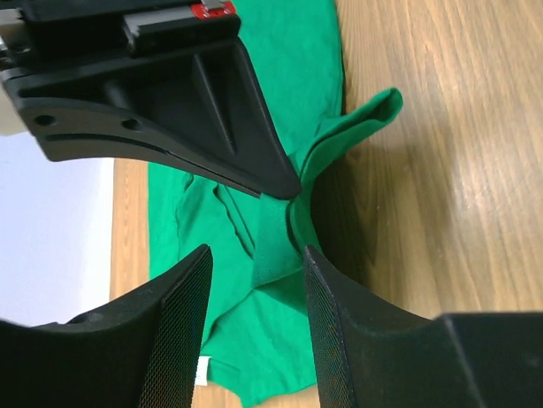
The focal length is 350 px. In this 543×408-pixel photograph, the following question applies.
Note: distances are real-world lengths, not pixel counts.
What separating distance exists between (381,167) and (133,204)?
17.83 inches

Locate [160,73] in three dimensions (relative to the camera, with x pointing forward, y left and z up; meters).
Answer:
(0.157, 0.051, 0.060)

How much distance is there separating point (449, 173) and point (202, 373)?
0.333 m

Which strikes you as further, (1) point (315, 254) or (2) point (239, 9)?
(2) point (239, 9)

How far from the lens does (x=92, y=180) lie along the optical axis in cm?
68.9

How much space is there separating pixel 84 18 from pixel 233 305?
0.307 m

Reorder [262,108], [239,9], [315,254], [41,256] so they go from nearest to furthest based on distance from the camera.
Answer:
[315,254] → [262,108] → [239,9] → [41,256]

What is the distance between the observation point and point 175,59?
15.6 cm

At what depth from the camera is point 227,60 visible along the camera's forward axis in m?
0.173

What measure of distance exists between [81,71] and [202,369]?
1.160ft

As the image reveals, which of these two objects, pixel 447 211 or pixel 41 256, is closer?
pixel 447 211

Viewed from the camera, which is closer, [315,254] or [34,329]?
[34,329]

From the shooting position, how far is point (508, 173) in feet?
0.739

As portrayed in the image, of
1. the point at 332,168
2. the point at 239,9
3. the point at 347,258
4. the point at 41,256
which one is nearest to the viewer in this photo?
the point at 347,258

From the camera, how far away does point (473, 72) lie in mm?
249

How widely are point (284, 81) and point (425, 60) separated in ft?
0.493

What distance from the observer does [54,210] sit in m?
0.628

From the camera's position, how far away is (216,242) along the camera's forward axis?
415 mm

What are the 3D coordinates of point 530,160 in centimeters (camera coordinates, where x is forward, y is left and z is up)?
(21.8, -16.4, 2.8)

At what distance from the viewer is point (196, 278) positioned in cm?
11.9

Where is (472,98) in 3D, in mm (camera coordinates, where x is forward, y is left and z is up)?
(247, -144, 75)

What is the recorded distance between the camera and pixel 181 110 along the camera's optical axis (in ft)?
0.536

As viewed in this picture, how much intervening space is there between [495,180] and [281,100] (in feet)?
0.734
